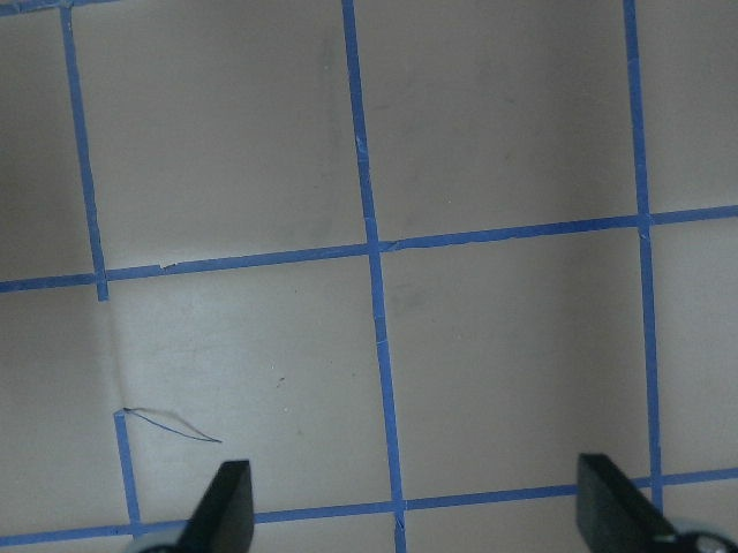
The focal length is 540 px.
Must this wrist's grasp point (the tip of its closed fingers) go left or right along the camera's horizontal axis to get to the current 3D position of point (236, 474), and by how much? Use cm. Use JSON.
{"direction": "left", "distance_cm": 4.6}

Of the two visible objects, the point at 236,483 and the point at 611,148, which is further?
the point at 611,148

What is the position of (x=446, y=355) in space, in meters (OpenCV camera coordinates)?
(0.068, 0.072, 0.485)

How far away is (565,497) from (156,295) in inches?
16.47

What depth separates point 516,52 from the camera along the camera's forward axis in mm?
460

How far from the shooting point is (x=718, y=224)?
47.1cm

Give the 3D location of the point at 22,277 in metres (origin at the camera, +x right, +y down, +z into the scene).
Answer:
(-0.316, 0.001, 0.483)

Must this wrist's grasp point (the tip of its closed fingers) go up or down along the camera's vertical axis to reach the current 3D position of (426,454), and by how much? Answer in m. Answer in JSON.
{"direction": "down", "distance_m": 0.106}

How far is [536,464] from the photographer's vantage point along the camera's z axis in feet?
1.619

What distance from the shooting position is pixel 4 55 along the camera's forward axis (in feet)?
1.527

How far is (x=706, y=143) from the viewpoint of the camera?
1.525ft

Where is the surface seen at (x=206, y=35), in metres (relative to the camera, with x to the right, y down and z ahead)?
(-0.142, -0.208, 0.462)

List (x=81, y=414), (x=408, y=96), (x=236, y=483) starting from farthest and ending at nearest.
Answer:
(x=81, y=414), (x=408, y=96), (x=236, y=483)

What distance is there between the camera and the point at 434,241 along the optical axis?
0.476 metres

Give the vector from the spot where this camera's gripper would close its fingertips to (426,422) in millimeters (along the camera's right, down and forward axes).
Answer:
(38, 76, 331)

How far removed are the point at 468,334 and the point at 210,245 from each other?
0.245 m

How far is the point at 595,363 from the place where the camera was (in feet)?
1.588

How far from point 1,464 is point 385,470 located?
0.361 m

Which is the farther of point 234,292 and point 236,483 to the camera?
point 234,292

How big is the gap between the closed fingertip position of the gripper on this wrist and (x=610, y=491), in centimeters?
5.7

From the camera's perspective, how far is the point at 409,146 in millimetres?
468

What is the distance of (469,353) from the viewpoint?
1.591 ft

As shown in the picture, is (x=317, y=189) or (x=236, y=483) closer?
(x=236, y=483)

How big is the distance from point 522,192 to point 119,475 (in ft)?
1.480

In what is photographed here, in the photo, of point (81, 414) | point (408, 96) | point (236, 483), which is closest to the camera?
point (236, 483)

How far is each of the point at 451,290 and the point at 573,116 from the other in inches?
7.24

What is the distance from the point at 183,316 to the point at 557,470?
0.370m
